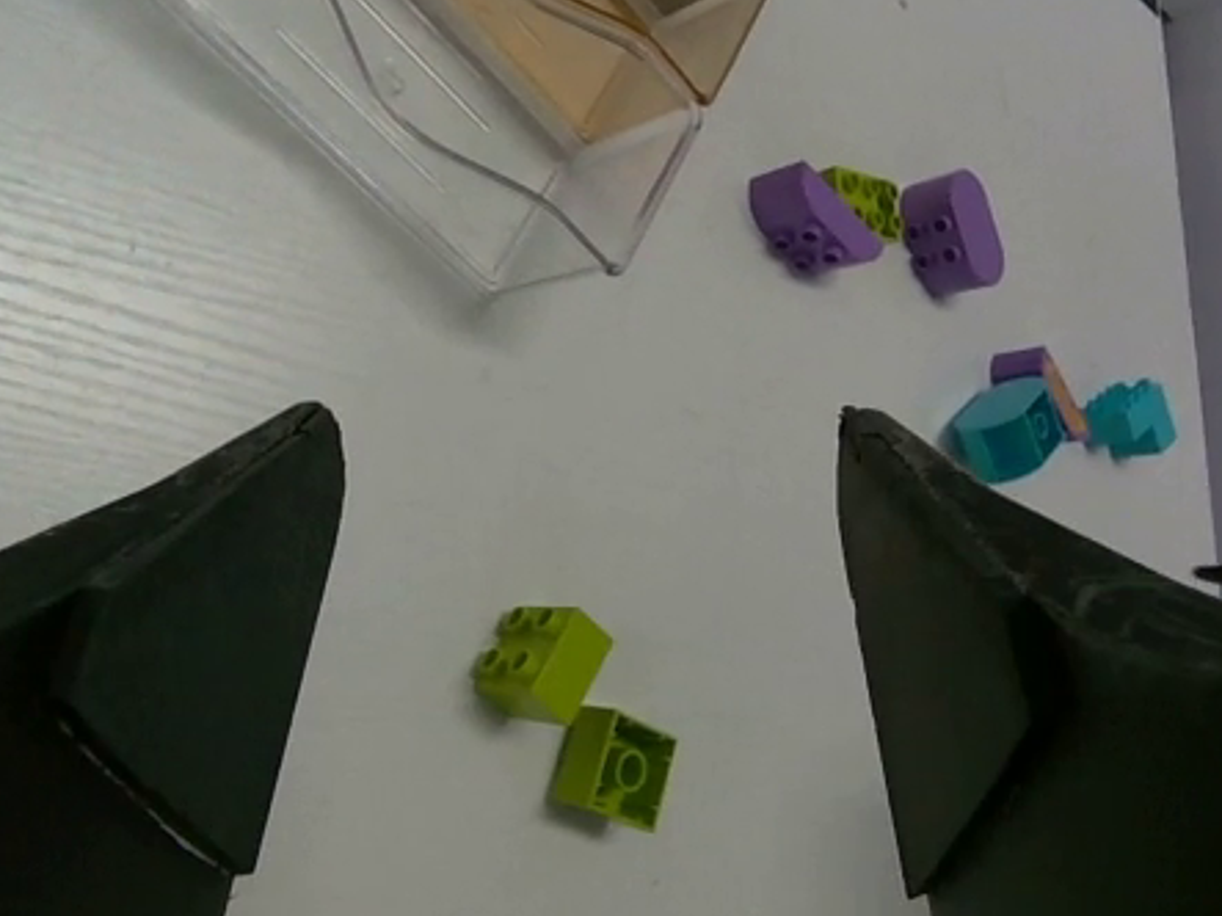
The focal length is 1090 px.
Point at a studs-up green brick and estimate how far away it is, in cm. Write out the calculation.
Pixel: (539, 671)
Edges: (513, 715), (566, 609)
Size in pixels = sqrt((566 - 513)**2 + (715 - 609)**2) = 119 px
Actual size ~ 3.7 cm
Depth = focal length * actual size / size in pixels = 1090 * 3.7 / 119 = 33.9 cm
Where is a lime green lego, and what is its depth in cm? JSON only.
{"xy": [870, 194], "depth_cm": 52.2}
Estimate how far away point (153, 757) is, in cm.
9.2
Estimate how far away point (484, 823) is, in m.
0.34
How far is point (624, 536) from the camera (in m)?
0.41
